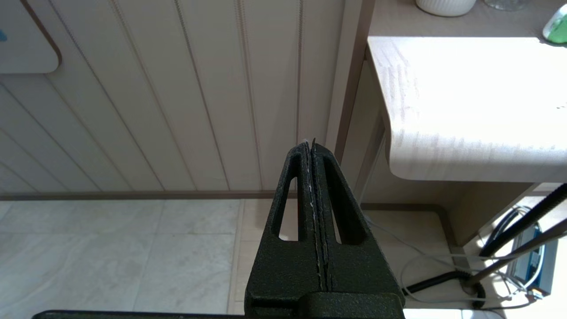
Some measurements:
Depth of point (370, 205) from the viewer?
Answer: Maybe 104.1 cm.
What distance is there between point (79, 61) and point (359, 113)?
Answer: 61.7 cm
Point (121, 95) vs point (17, 211): is the first one nearer the camera? Return a boolean.
Answer: true
how about point (359, 113), is it farther than 80 cm from the camera
Return a boolean.
Answer: false
If I'm looking through this camera, how far away is point (35, 29)?
Answer: That's 58.3 cm.
Estimate how far from the lens point (79, 61) is.
Answer: It's 64.4 cm away.
Work out how far point (317, 118) is from the camera's viewpoint.
Answer: I'd say 76.3 cm.
